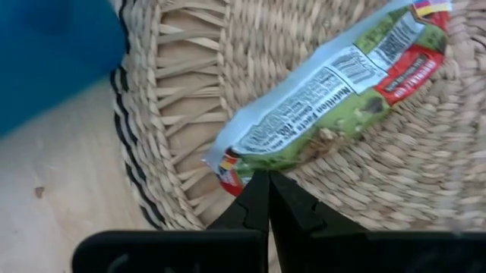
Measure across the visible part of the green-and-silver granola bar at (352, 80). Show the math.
True span ≈ 12.1 cm
Edge pixels: (214, 172), (448, 18)
Apparent span = √((448 - 214)² + (172 - 18)²) = 280 px
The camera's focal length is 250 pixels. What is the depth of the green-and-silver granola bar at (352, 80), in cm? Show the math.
Depth = focal length · true span / apparent span = 250 · 12.1 / 280 = 10.8 cm
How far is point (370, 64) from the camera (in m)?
0.115
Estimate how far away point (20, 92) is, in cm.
11.5
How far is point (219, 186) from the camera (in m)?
0.137
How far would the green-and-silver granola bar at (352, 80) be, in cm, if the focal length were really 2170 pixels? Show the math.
Depth = focal length · true span / apparent span = 2170 · 12.1 / 280 = 93.8 cm
